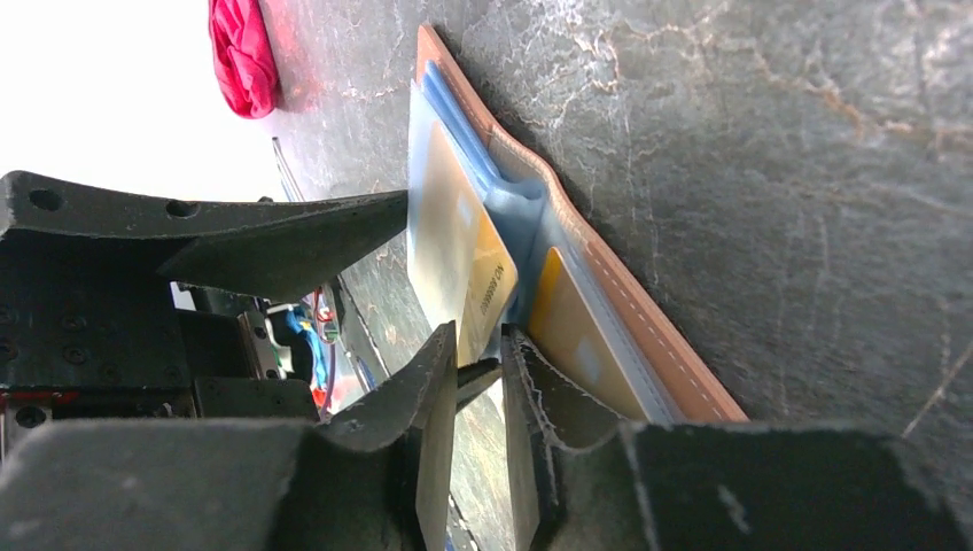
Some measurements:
the gold card seen at (460,269) lateral position vs fingertips: left 6 mm
sideways move to the brown wallet seen at (703,401): right 41 mm
